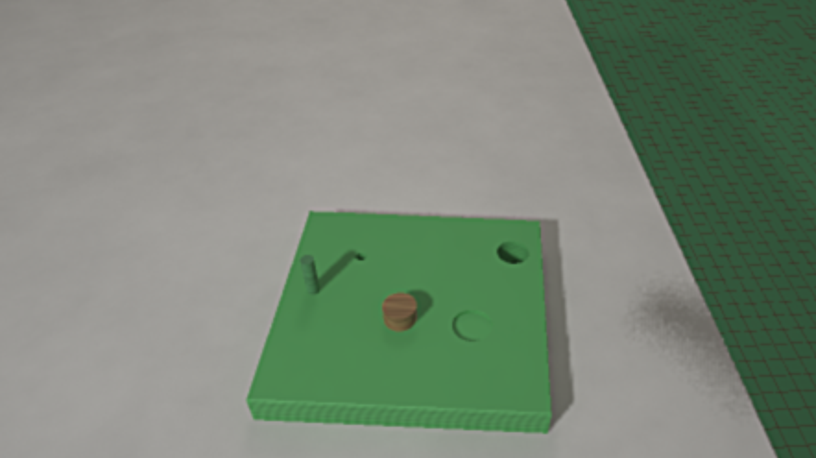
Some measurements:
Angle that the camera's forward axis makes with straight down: 48 degrees
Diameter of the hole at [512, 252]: 0.021 m
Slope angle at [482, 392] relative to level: 0 degrees
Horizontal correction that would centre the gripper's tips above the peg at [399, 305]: 0.203 m
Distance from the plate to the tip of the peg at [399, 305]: 0.011 m
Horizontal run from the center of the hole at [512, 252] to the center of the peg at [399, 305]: 0.089 m
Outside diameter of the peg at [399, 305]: 0.020 m
